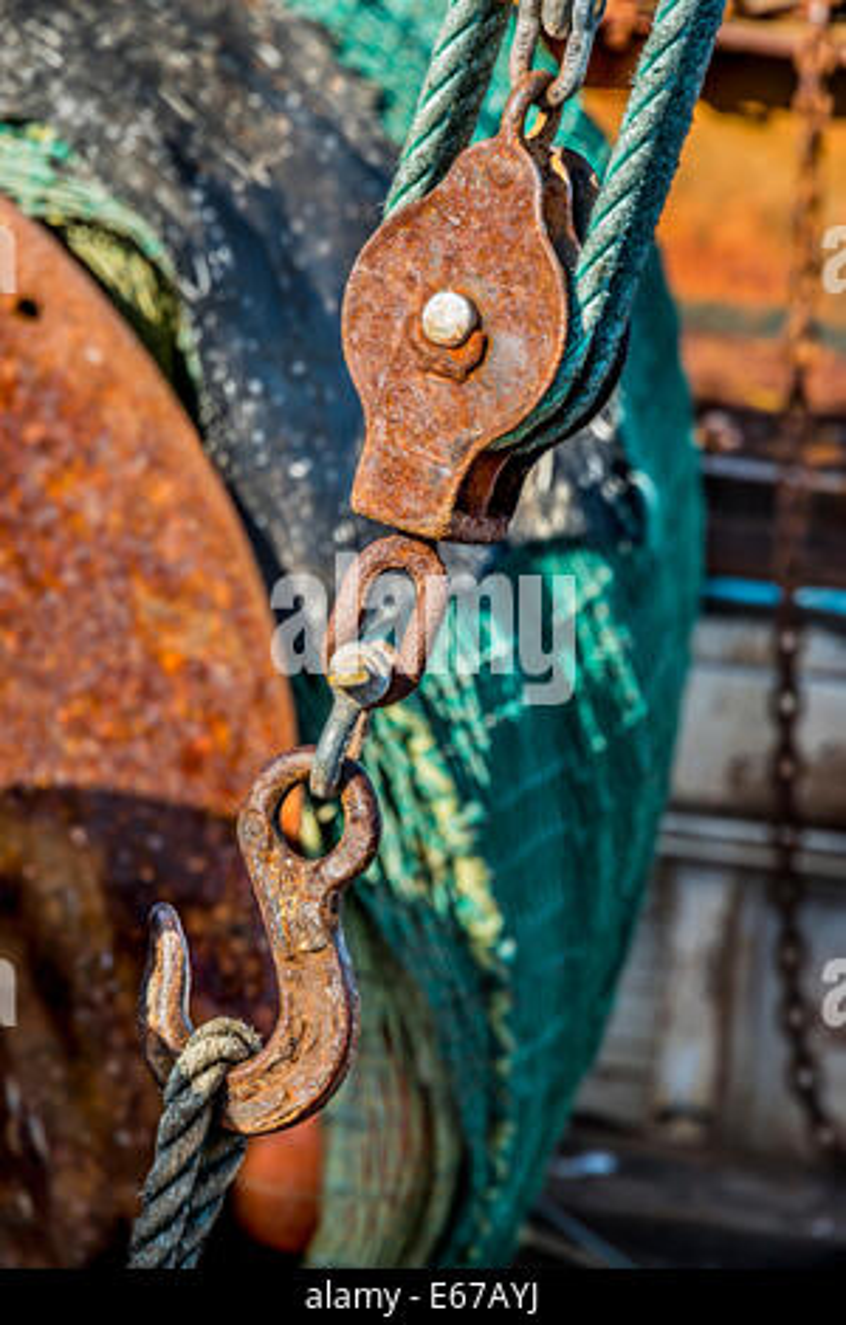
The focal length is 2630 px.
Between the rusty pulley block and the spot at (170, 274), the one that comes first in depth is the rusty pulley block.
Between the spot at (179, 108) and the rusty hook at (291, 948), the one that comes first in depth is the rusty hook at (291, 948).
The depth of the spot at (43, 655) is 1.90 metres.
